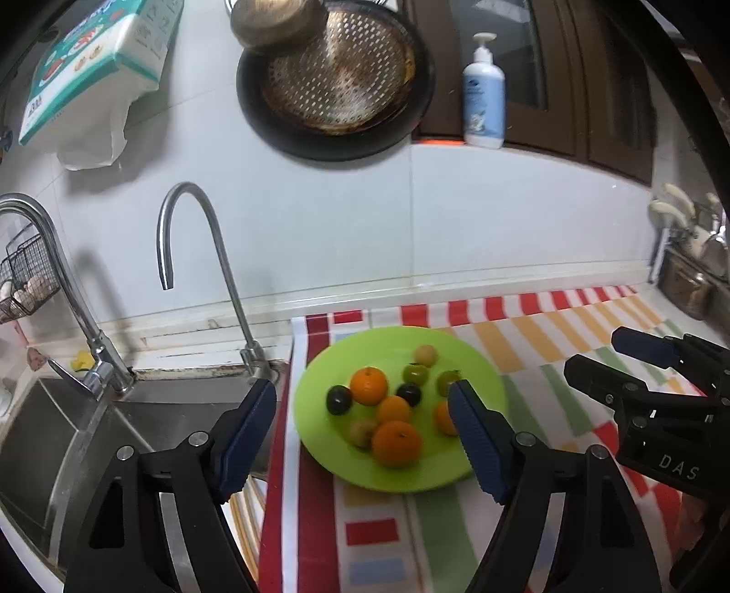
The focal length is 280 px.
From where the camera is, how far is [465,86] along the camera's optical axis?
281 mm

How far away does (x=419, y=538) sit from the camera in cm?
16.2

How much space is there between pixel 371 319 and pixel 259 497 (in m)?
0.273

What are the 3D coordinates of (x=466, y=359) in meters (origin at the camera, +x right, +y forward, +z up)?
(0.123, 0.311, -0.058)

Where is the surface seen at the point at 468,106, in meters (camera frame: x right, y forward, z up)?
(0.149, 0.295, 0.284)

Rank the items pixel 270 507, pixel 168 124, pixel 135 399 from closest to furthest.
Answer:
pixel 270 507 < pixel 168 124 < pixel 135 399

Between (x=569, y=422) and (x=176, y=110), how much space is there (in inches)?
23.31

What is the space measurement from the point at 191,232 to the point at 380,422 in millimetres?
333

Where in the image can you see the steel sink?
(59, 429)

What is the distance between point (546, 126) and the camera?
0.340 meters

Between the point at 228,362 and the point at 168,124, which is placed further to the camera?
the point at 228,362

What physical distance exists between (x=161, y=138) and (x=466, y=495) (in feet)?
1.699

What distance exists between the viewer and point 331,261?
0.373 meters

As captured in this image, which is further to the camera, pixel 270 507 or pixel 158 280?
pixel 158 280

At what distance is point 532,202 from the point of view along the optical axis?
352 millimetres

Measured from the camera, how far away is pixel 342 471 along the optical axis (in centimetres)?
20.5

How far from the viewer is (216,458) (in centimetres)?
6.6

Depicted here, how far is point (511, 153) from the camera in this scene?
31.0 cm
